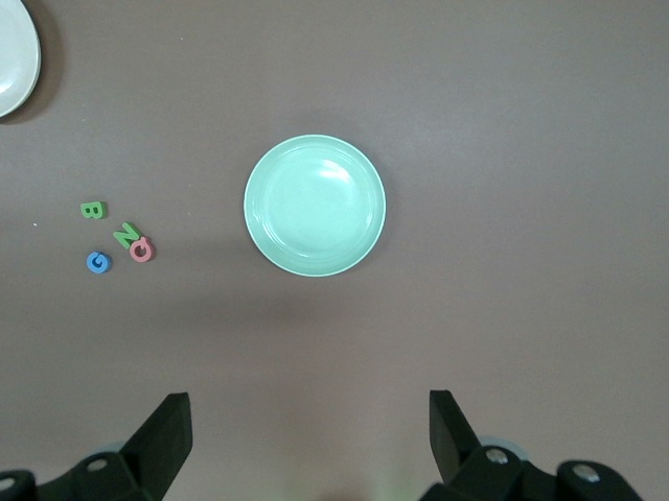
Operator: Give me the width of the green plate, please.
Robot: 19.6cm.
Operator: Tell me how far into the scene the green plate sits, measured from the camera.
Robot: 58.1cm.
